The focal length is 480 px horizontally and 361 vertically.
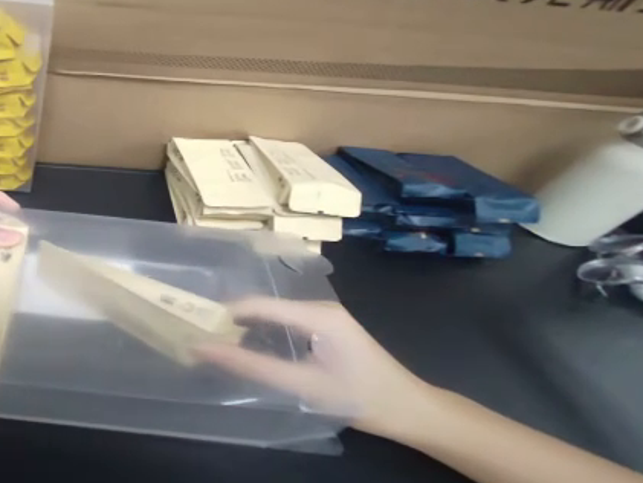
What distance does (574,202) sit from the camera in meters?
0.61

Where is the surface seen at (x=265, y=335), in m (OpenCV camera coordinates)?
(-0.030, 0.069, 0.297)

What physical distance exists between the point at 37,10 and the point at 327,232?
0.997 feet

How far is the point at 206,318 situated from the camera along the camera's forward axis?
0.28m

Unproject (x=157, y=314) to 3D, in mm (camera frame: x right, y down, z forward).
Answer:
(-87, 59, 281)

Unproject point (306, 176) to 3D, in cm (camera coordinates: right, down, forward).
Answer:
(-0.8, -6.5, 41.1)

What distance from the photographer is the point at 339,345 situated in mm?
308

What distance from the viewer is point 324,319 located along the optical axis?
30.9cm

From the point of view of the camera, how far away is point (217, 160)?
0.42m

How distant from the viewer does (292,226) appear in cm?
40.5

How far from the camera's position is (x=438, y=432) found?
1.049 ft

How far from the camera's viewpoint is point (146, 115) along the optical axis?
403 millimetres

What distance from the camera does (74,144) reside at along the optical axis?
39.7 centimetres
